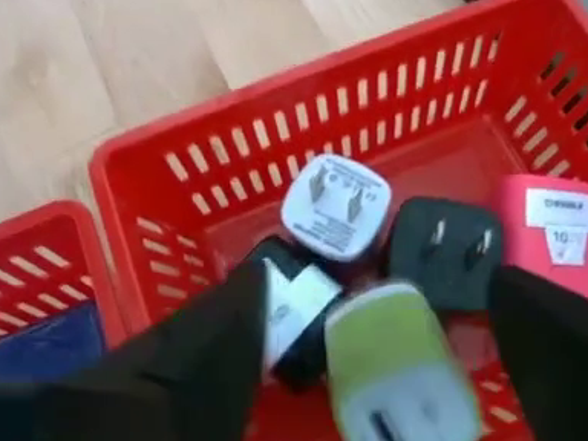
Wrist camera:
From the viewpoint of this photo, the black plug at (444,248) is thirteen centimetres away.
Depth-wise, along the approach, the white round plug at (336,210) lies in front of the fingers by three centimetres.
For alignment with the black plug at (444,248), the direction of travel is right.
